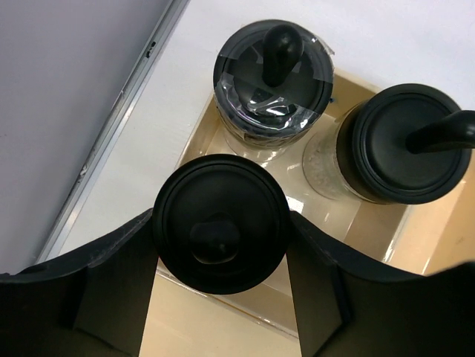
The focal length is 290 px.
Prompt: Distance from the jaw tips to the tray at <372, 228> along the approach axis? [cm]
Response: It's 3.0 centimetres.

